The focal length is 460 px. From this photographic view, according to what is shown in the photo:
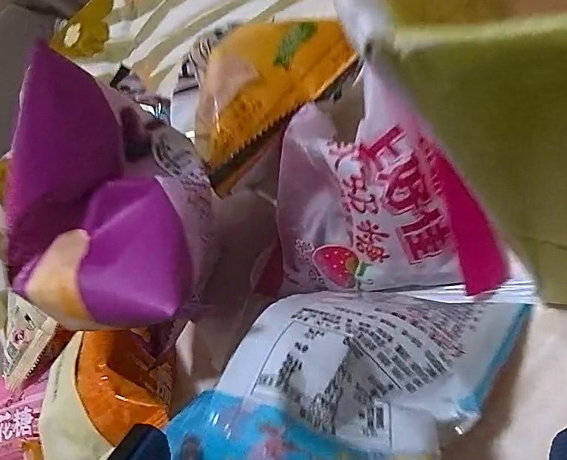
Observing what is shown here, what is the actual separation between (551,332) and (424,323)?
0.051 metres

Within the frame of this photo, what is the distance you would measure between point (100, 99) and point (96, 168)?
0.024 metres

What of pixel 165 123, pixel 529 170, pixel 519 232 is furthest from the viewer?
pixel 165 123

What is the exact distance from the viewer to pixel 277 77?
190 mm

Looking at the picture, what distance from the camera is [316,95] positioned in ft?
0.619

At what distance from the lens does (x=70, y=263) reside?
0.447 feet

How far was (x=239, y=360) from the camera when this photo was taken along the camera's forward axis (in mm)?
116

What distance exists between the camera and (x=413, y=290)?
168 mm

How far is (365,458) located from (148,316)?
67mm

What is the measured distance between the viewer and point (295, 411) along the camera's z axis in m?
0.102

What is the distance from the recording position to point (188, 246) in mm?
130

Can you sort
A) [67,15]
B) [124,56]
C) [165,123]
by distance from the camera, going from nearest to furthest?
[165,123], [124,56], [67,15]

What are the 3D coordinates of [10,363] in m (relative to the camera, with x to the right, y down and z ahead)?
(-0.202, 0.085, 0.276)

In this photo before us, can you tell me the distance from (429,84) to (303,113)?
124 millimetres

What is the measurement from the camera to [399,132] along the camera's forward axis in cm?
14.2

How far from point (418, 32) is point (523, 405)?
13.1cm

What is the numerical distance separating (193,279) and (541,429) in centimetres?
12.1

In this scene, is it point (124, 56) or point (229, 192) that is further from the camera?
point (124, 56)

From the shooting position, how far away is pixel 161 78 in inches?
35.19

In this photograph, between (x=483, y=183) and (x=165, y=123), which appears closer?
(x=483, y=183)

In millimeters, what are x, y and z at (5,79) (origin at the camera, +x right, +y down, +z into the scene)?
(-933, -530, 1243)

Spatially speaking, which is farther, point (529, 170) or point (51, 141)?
point (51, 141)

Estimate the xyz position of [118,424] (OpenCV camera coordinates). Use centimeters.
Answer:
(-7.8, 8.4, 18.2)
